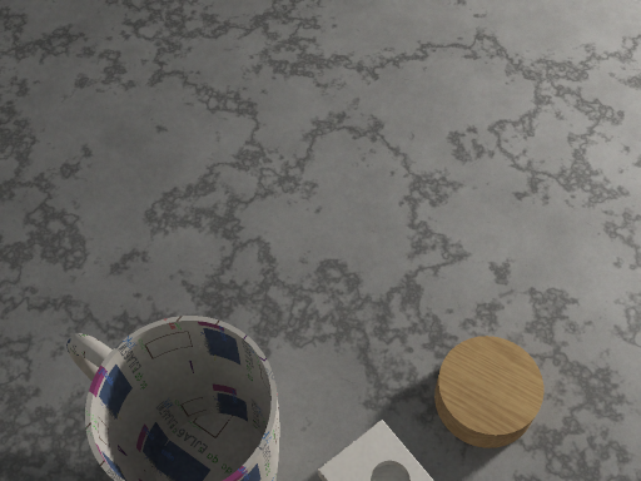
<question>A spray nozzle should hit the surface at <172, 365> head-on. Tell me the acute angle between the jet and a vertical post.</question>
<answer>Approx. 86 deg.</answer>
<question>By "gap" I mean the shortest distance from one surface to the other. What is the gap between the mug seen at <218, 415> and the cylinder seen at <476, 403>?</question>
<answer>Approx. 8.9 centimeters.</answer>
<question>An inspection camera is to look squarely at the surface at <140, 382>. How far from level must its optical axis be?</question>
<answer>Approx. 3 deg.</answer>
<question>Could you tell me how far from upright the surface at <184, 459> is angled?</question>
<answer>Approx. 90 deg.</answer>
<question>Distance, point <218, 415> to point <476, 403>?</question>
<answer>Approx. 13.9 centimeters.</answer>
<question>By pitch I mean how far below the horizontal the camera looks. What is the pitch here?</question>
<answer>Approx. 59 deg.</answer>
